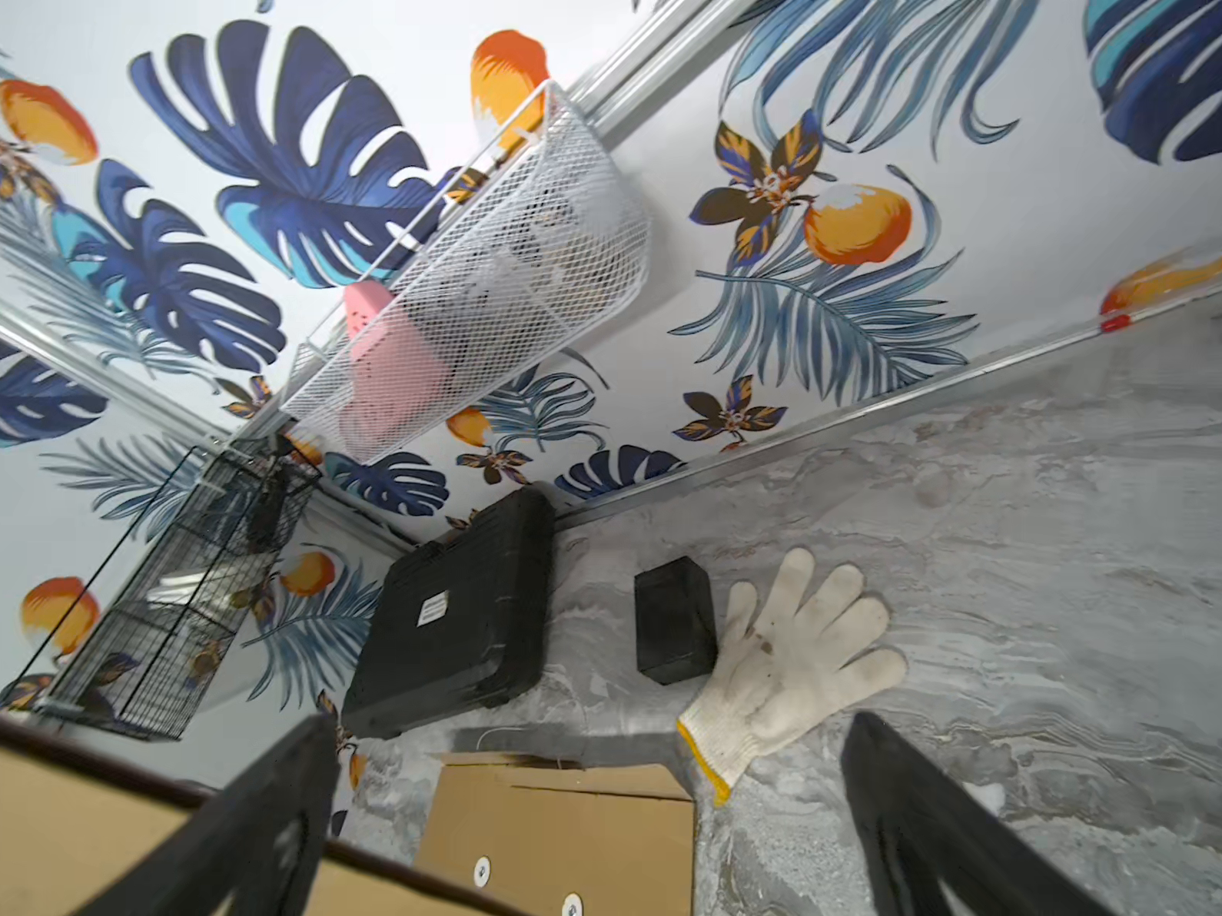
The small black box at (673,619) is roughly 82 mm across.
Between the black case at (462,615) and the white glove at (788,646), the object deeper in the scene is the black case.
